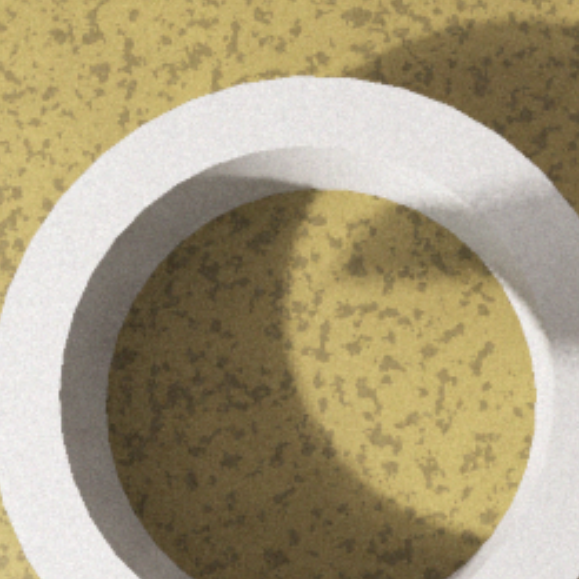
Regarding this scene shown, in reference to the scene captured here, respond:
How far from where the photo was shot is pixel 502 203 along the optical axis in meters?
0.16

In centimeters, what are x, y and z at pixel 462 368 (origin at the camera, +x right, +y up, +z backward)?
(3.0, -1.4, -17.6)

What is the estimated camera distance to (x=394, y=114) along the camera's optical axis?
0.16 m

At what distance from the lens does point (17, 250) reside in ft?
0.62

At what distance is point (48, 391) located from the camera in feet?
0.53

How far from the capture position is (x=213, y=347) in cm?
18.3

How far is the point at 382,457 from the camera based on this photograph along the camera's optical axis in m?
0.17

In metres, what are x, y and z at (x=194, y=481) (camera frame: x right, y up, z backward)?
(-0.017, -0.034, -0.179)

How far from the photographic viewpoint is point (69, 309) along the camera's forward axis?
16.2 cm

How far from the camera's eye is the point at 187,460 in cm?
17.9

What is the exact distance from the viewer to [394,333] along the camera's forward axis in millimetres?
179
